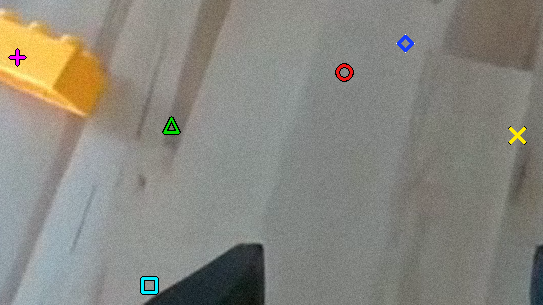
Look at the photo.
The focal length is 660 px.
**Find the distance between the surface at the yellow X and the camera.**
Approximately 25.5 centimeters.

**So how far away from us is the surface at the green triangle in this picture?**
Approximately 28.6 centimeters.

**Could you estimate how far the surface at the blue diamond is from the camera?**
Approximately 27.6 centimeters.

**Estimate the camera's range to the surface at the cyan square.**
Approximately 26.7 centimeters.

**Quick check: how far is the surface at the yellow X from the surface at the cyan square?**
Approximately 15.8 centimeters.

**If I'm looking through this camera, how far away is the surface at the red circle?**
Approximately 27.8 centimeters.

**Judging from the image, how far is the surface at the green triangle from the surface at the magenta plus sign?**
Approximately 6.5 centimeters.

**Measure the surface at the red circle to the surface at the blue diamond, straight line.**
Approximately 2.9 centimeters.

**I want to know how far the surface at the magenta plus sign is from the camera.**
Approximately 27.3 centimeters.

